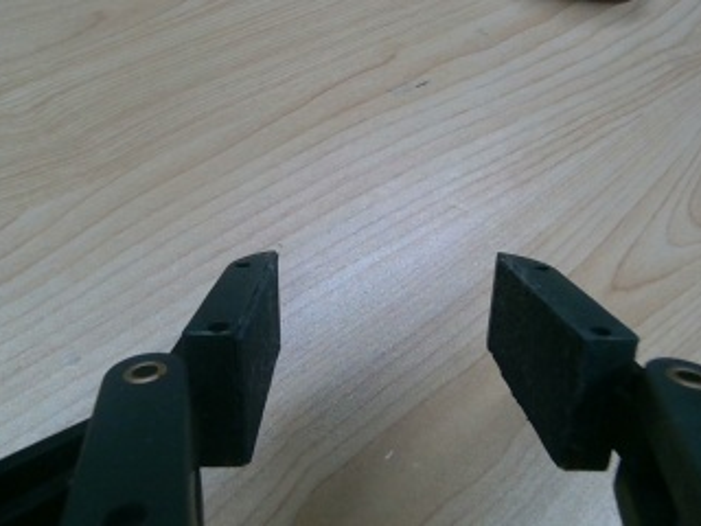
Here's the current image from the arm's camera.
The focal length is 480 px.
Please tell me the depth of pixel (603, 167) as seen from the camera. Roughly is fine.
It's 18 cm away.

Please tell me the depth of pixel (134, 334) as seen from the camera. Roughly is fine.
It's 13 cm away.

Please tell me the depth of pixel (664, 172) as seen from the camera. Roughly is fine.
It's 18 cm away.

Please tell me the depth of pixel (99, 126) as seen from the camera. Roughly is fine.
It's 17 cm away.

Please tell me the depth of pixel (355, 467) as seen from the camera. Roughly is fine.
It's 12 cm away.

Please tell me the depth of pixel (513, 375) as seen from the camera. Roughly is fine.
It's 9 cm away.

